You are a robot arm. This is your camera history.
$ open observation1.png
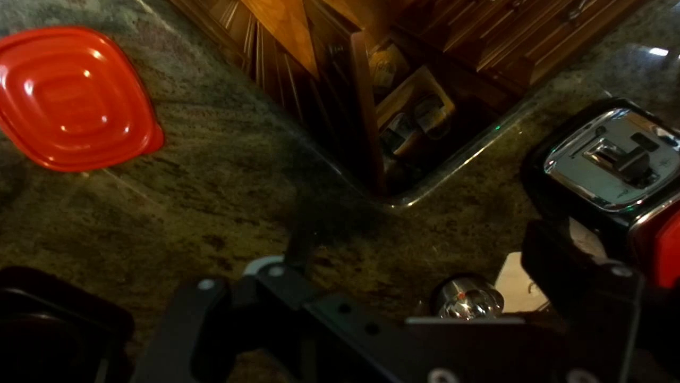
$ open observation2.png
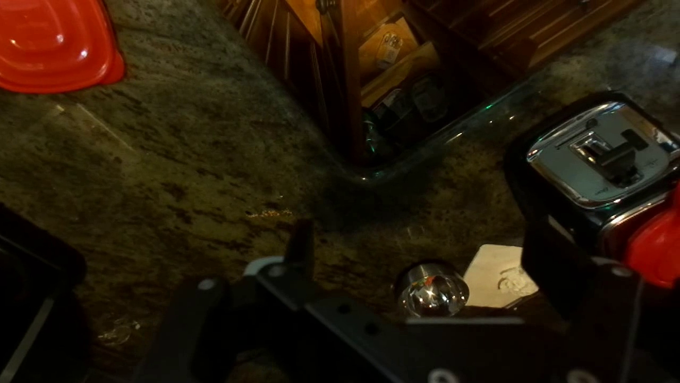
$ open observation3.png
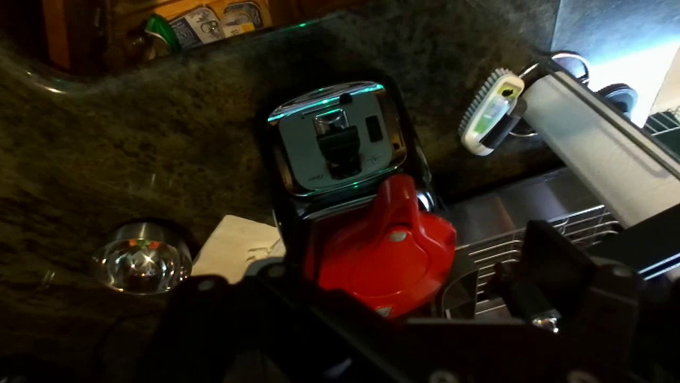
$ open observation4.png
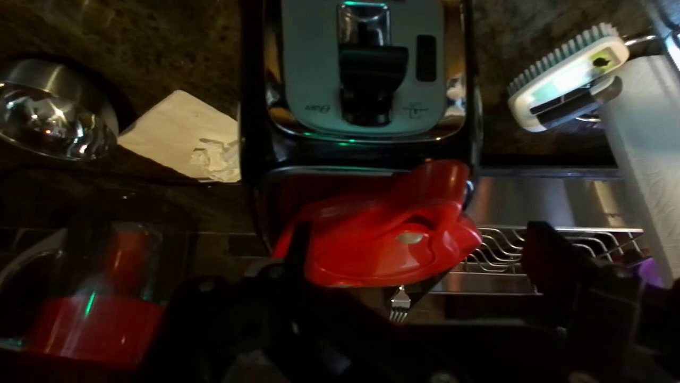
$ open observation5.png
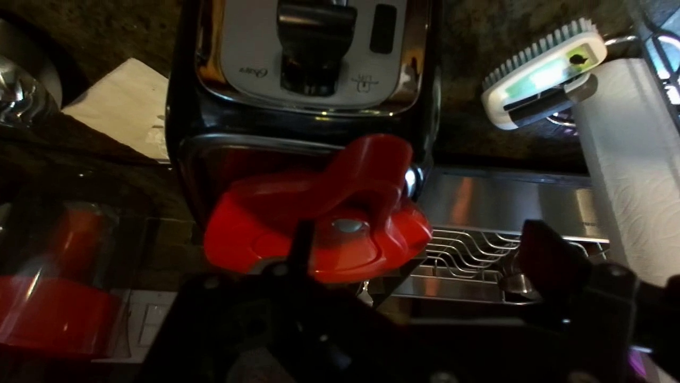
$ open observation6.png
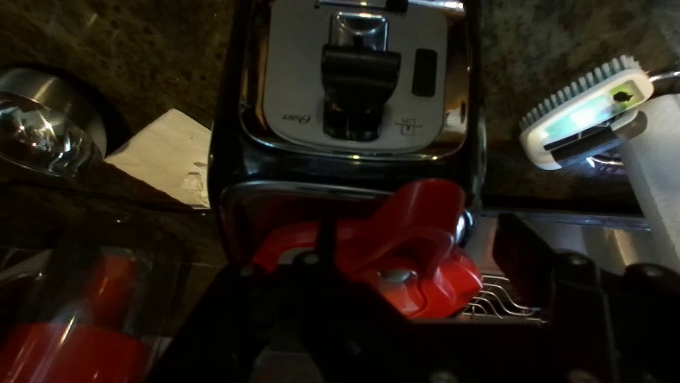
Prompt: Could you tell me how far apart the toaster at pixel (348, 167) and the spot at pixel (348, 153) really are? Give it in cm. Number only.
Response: 0.6

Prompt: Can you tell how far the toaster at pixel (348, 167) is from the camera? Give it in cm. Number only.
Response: 18.2

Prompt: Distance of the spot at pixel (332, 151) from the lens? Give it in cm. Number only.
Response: 18.3

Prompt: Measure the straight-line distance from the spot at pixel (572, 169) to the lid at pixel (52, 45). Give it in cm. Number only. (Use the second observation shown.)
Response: 60.4

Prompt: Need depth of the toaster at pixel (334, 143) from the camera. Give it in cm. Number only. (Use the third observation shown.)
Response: 33.6

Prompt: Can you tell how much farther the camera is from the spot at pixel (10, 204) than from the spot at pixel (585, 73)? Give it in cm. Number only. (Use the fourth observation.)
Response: 30.7

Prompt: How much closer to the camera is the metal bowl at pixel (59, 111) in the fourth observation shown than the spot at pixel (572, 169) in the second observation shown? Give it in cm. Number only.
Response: 7.3

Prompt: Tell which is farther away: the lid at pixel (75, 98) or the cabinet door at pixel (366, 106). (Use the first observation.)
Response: cabinet door

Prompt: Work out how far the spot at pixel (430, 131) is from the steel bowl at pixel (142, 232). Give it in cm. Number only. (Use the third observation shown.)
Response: 40.4

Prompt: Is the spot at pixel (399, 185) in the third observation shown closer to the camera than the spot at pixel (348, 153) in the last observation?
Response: No.

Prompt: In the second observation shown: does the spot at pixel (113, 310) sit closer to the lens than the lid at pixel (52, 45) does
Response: No.

